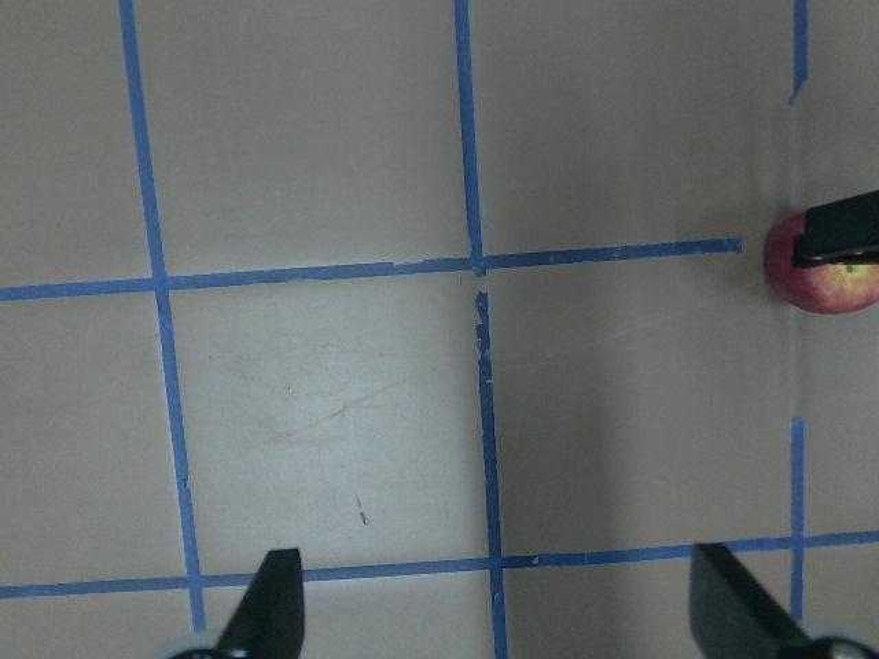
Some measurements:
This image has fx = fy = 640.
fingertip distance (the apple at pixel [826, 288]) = 36 cm
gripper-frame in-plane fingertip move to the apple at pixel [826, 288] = right: 24 cm, then up: 6 cm
